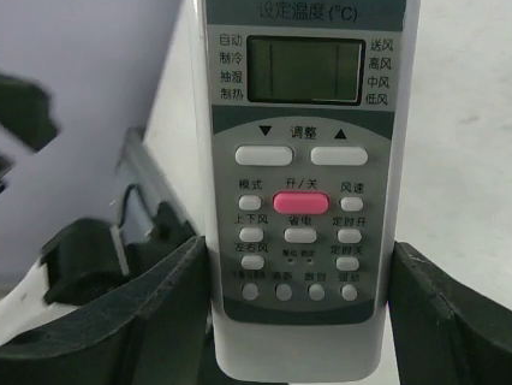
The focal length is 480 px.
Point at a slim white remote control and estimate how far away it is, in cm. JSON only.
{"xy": [302, 11], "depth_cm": 10.3}
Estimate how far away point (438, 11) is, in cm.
31.1
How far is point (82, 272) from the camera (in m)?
0.45
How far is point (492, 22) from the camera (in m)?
0.28
